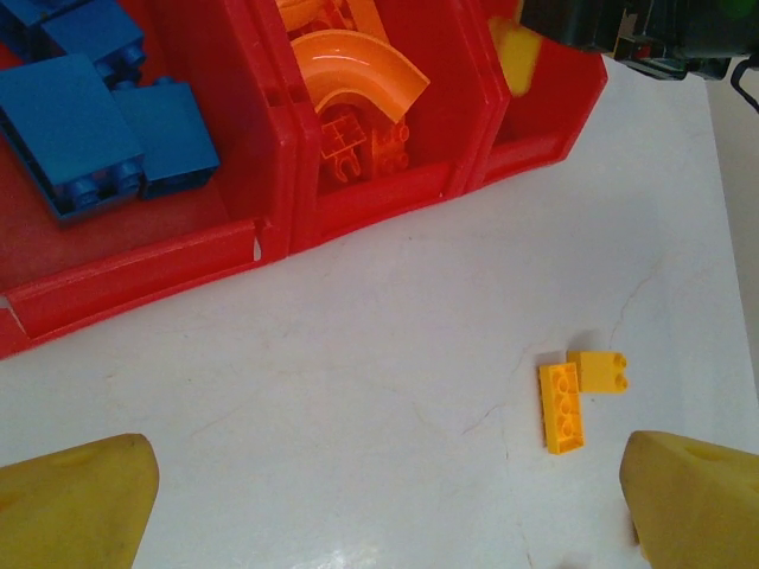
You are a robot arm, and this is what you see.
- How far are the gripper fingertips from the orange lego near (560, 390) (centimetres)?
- 29.3 cm.
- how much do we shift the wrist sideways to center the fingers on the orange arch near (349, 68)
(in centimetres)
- 1.8 cm left.
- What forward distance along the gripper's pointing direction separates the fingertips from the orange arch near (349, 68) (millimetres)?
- 186 mm.
